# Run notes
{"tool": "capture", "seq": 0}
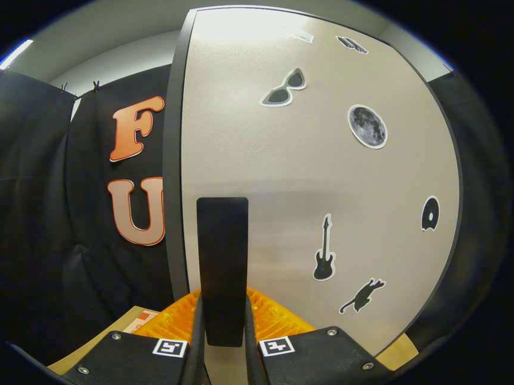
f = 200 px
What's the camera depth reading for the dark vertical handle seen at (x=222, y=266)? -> 4.4 in.
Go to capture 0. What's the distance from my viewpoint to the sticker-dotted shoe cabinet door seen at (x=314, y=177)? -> 5.6 in.
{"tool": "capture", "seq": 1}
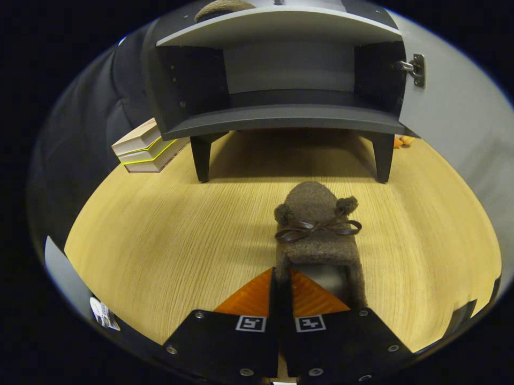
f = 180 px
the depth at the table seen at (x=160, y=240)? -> 8.8 in.
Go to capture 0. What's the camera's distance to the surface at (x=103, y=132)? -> 26.6 in.
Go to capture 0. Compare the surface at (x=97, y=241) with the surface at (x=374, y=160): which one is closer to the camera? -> The surface at (x=374, y=160).
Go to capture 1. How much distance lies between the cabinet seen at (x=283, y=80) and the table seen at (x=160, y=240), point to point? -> 18.4 in.
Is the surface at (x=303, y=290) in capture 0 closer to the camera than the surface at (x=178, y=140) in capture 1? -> Yep.
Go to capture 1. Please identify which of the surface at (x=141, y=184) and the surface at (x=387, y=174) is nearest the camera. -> The surface at (x=387, y=174).
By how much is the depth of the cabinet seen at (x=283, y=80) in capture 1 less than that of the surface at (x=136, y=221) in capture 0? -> 12.9 in.
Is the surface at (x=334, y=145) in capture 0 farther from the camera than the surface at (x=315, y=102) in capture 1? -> Nope.
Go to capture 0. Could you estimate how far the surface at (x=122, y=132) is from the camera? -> 26.6 in.
